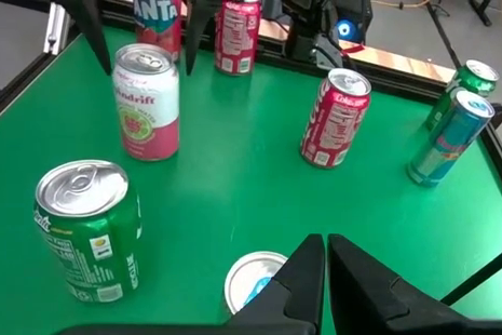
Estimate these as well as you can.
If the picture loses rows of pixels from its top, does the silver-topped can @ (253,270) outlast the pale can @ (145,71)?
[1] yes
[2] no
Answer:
1
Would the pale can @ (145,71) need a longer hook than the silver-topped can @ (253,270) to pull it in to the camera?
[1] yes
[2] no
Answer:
1
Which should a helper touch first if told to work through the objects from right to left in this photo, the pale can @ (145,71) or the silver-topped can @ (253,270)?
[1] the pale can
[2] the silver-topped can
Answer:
2
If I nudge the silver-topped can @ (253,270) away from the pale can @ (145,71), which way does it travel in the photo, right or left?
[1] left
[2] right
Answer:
2
